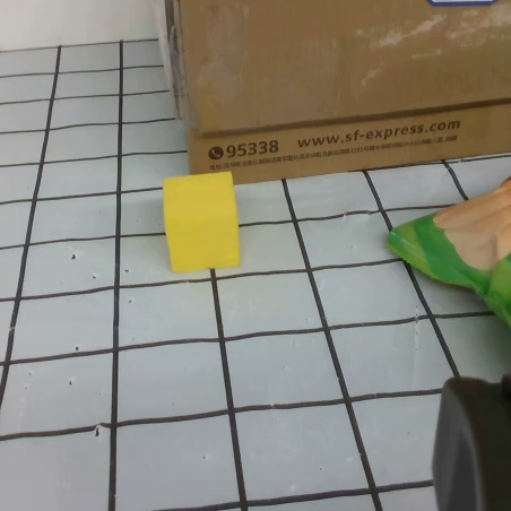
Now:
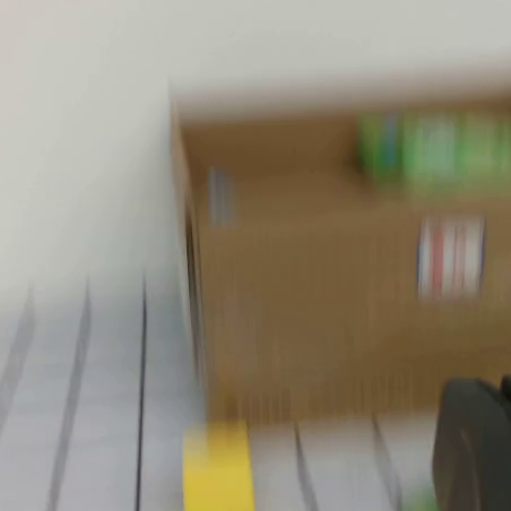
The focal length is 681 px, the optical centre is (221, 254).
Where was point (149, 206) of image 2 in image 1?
out of view
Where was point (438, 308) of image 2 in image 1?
[447, 43]
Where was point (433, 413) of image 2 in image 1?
[429, 166]
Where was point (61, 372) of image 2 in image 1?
[33, 129]
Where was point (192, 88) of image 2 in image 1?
out of view
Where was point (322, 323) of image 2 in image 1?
[318, 62]
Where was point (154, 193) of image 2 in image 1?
out of view
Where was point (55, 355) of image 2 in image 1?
[26, 112]
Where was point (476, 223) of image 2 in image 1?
out of view
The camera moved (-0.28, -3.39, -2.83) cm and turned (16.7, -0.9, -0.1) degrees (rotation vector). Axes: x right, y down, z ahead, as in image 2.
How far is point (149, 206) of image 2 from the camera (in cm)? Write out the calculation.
Same point in image 1: out of view, so can't triangulate
Depth by eye ≈ 59.0 cm
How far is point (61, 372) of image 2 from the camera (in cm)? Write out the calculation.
Same point in image 1: (33, 129)
Lens distortion: small
Without the rotation = (33, 129) rotated by (-16.7, 0.9, 0.1) degrees = (46, 329)
Disparity in y = 329 - 372 = -43 px
Pixels from centre = 329 - 254 = 75 px
Depth = (focal length * move down - pixels from centre * move ahead) / disparity = (681 * (-3.39) - 75 * (-2.83)) / (-43) = (-2308.59 - (-212.25)) / (-43) = -2096.34 / (-43) = 48.8 cm
